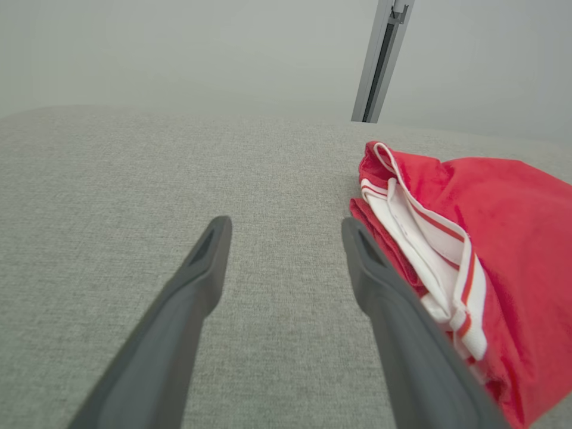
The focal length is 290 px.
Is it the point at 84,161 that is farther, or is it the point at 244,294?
the point at 84,161

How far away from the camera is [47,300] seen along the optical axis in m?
0.161

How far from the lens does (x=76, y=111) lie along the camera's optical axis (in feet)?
1.254

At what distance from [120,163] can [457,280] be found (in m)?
0.281

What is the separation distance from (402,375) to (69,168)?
0.987 feet

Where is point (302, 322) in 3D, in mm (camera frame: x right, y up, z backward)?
(9, -60, -162)

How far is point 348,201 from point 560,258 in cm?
14.3

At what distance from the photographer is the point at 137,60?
0.616 metres

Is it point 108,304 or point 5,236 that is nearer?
point 108,304

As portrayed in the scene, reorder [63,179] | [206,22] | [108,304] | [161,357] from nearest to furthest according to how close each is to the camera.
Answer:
[161,357], [108,304], [63,179], [206,22]

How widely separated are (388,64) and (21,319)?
72.4 cm

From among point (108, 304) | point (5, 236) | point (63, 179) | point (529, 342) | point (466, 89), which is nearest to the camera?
point (529, 342)

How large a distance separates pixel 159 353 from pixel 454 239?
0.171 m

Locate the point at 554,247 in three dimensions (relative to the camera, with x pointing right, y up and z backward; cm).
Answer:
(16.9, -2.1, -17.4)

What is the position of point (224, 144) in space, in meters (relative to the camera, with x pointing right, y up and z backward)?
(-0.065, 0.074, -0.311)

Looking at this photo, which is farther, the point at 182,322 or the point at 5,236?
the point at 5,236

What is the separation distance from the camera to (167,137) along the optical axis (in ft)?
1.034

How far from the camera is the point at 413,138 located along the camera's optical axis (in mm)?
359

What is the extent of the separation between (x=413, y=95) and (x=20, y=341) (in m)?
0.771

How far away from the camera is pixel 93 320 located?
0.155 meters

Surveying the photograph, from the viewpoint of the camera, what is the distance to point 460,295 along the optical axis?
0.145 metres

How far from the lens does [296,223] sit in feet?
0.717

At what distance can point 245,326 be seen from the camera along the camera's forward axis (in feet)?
0.519
